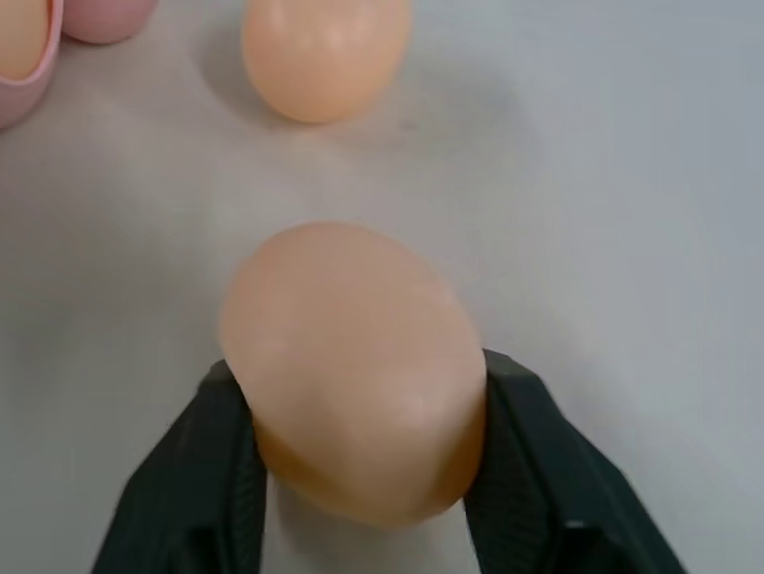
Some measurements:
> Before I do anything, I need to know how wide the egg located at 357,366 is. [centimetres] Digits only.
3.6
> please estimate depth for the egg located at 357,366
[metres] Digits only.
0.069
